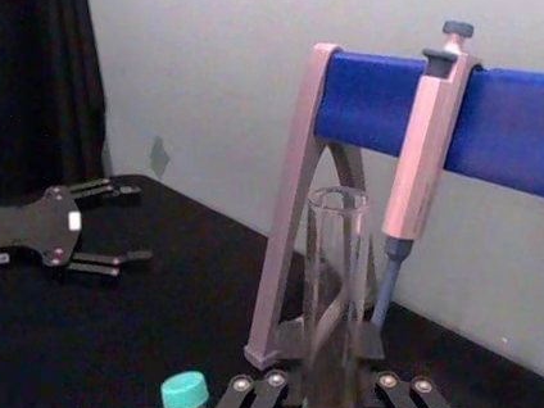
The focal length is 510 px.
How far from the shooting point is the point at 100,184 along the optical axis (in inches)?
18.13

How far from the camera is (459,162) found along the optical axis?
308 mm

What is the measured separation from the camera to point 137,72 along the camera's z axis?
2.861 ft

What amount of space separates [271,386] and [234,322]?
1.277 feet

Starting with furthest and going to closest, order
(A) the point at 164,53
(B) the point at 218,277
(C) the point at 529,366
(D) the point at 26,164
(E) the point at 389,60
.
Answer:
(D) the point at 26,164 > (A) the point at 164,53 > (B) the point at 218,277 > (C) the point at 529,366 > (E) the point at 389,60

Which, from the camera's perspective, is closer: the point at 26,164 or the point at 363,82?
the point at 363,82

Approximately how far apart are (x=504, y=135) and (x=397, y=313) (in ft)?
0.925

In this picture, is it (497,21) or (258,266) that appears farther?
(258,266)

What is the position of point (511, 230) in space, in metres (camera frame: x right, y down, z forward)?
(0.207, 0.023, 0.424)

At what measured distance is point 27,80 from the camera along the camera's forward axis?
3.154 ft

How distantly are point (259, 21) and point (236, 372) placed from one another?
0.400m

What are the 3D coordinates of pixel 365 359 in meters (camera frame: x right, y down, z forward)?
(0.026, 0.043, 0.140)

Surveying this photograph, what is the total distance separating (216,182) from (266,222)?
0.400ft

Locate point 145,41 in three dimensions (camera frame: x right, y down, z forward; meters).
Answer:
(-0.206, -0.266, 0.825)

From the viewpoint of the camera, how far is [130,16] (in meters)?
0.839

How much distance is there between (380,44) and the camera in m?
0.478

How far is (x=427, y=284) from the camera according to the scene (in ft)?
1.665

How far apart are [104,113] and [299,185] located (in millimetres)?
717

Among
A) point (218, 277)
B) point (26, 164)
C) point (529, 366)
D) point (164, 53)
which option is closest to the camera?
point (529, 366)

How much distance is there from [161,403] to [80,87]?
729mm

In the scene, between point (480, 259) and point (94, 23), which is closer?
point (480, 259)

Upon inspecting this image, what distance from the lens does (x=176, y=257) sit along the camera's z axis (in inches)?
25.45

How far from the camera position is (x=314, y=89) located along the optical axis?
0.396 m
